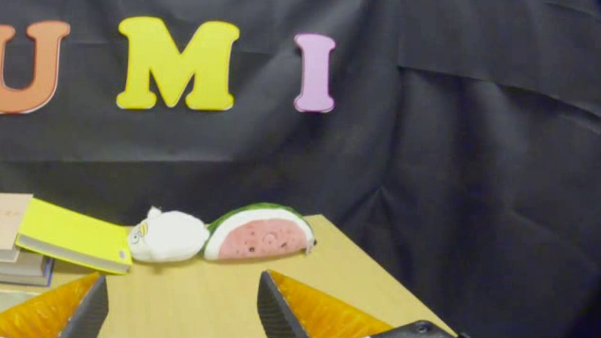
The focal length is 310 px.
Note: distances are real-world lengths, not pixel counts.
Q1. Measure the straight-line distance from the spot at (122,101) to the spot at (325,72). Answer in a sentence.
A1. As the crow flies, the spot at (122,101) to the spot at (325,72) is 68.4 cm.

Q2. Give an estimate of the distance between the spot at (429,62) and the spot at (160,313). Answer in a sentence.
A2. The 3D distance between the spot at (429,62) and the spot at (160,313) comes to 130.8 cm.

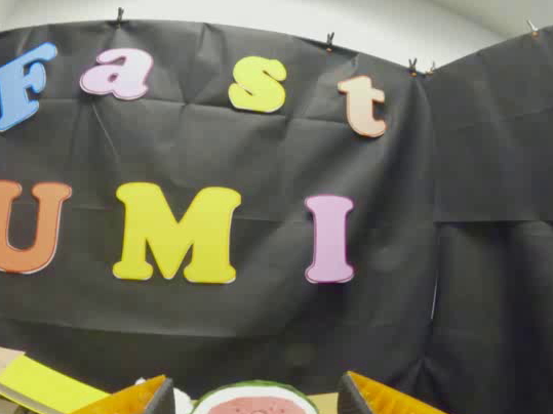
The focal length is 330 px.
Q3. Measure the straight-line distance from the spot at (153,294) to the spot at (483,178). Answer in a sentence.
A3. As the crow flies, the spot at (153,294) to the spot at (483,178) is 114.0 cm.

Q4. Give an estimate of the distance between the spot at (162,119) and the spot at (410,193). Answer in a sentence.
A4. The 3D distance between the spot at (162,119) and the spot at (410,193) comes to 89.5 cm.

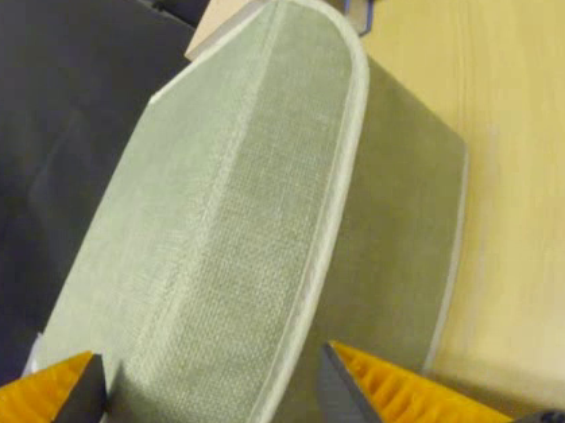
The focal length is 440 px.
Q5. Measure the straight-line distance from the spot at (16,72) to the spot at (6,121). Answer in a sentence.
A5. As the crow flies, the spot at (16,72) to the spot at (6,121) is 13.1 cm.

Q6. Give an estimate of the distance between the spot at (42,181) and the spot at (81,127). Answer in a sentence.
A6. The 3D distance between the spot at (42,181) and the spot at (81,127) comes to 16.1 cm.

